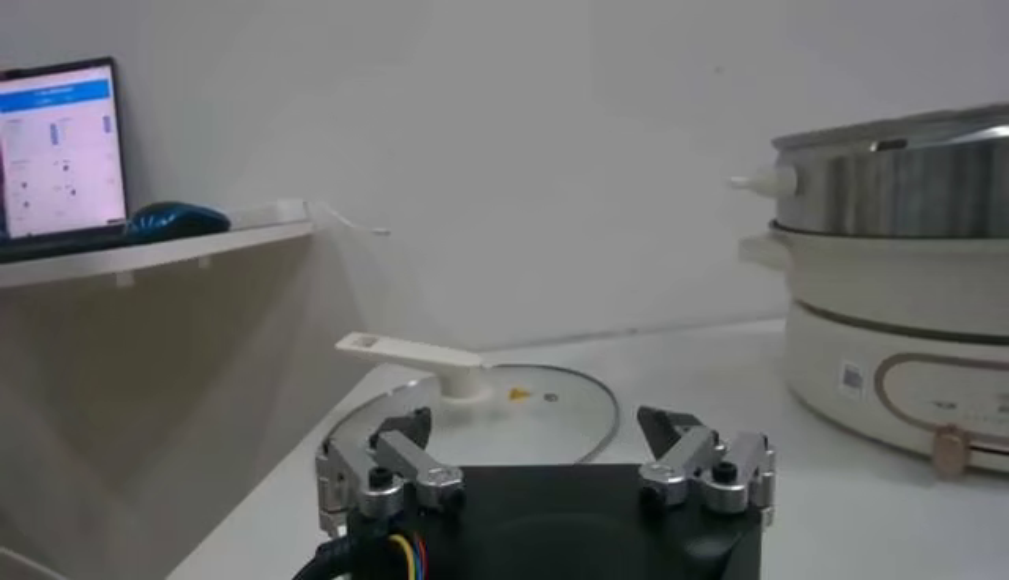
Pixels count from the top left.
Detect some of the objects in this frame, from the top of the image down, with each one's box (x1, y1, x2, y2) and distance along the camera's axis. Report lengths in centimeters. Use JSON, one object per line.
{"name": "laptop", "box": [0, 58, 129, 262], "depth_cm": 68.8}
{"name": "white electric cooker", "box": [732, 104, 1009, 476], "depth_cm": 32.2}
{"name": "blue computer mouse", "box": [126, 202, 230, 243], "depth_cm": 48.7}
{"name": "white wall shelf", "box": [0, 202, 314, 288], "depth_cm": 63.7}

